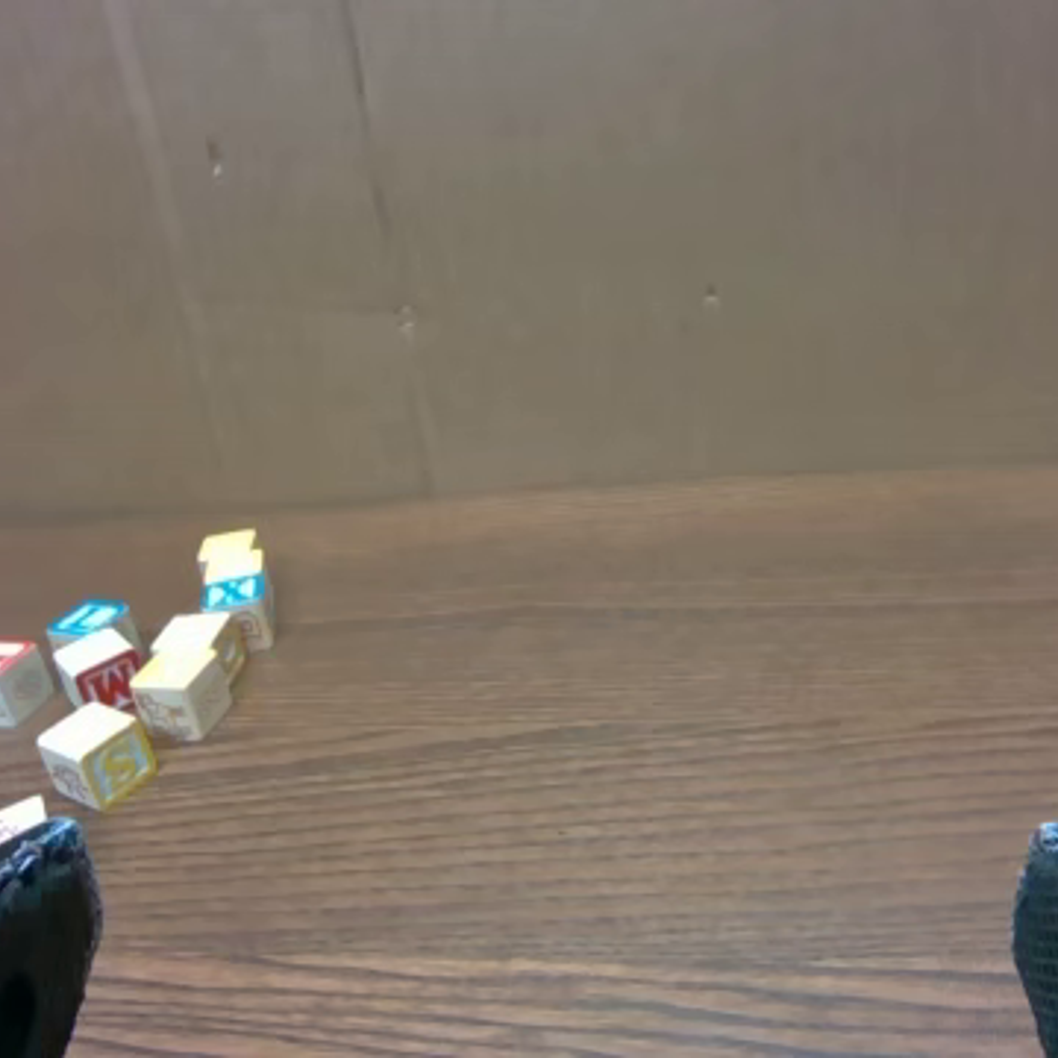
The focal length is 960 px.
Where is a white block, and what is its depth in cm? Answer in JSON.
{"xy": [98, 662], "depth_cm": 44.6}
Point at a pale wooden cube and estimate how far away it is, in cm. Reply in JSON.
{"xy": [98, 750], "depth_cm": 38.9}
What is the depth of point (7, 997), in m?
0.08
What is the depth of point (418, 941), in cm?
31.6
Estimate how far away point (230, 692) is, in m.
0.46
